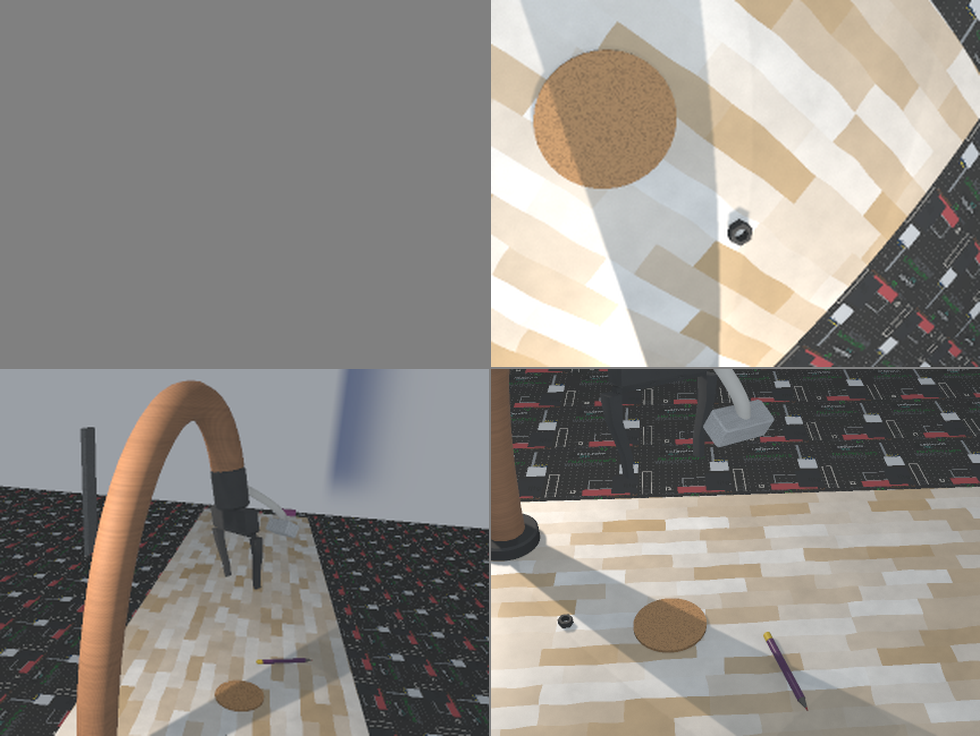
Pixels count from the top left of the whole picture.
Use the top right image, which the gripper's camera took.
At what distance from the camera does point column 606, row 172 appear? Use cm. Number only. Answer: 30.1
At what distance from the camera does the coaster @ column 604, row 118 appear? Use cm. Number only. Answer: 28.7
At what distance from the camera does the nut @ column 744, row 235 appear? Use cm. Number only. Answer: 35.6
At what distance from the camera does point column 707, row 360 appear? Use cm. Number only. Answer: 39.9
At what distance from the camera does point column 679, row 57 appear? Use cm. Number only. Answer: 29.4
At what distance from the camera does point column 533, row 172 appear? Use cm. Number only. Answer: 28.7
